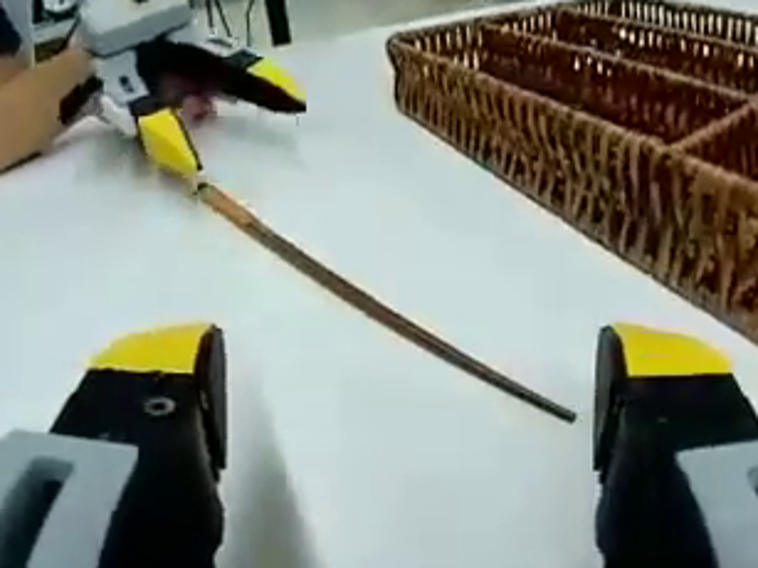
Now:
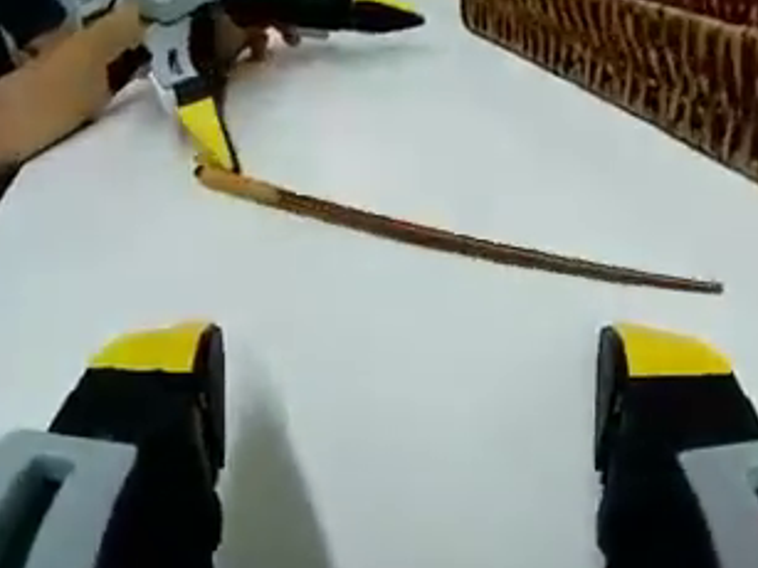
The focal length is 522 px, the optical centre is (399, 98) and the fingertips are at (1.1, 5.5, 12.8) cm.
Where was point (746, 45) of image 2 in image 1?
[644, 153]
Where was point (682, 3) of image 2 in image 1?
[600, 103]
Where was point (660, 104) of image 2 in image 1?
[566, 197]
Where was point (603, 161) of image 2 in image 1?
[507, 248]
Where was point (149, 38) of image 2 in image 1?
[98, 68]
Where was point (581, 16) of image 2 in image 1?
[499, 110]
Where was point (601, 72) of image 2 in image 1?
[515, 163]
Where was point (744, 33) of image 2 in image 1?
[643, 142]
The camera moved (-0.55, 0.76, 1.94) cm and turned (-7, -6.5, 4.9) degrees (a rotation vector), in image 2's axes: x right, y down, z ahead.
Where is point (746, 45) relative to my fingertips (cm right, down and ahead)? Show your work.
In image 1: (644, 153)
Lens distortion: too large to triangulate
Estimated depth ≈ 13.8 cm
Right of the camera ≈ 11.0 cm
Down from the camera ≈ -1.7 cm
Offset = (right, down, depth) - fingertips = (11.0, -1.7, 13.8) - (1.1, 5.5, 12.8) = (9.9, -7.2, 1.0) cm
Between the fingers? no
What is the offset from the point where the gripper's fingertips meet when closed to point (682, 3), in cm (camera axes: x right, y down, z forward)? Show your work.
In image 1: (600, 103)
Lens distortion: too large to triangulate
Estimated depth ≈ 25.8 cm
Right of the camera ≈ 15.8 cm
Down from the camera ≈ -5.3 cm
Offset = (right, down, depth) - fingertips = (15.8, -5.3, 25.8) - (1.1, 5.5, 12.8) = (14.7, -10.8, 13.0) cm
Between the fingers? no
